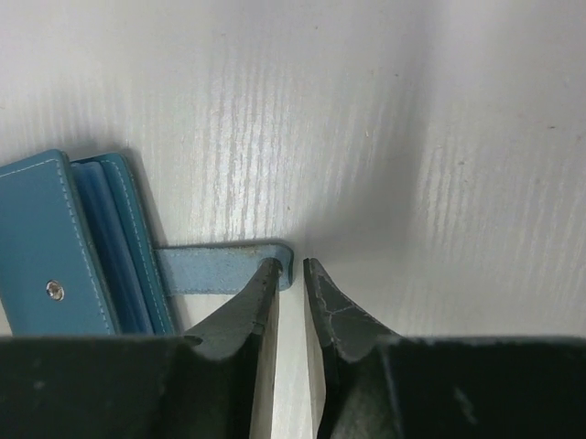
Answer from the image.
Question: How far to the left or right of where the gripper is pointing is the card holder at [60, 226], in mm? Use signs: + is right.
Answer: -86

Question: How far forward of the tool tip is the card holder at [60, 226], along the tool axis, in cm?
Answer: 1.0

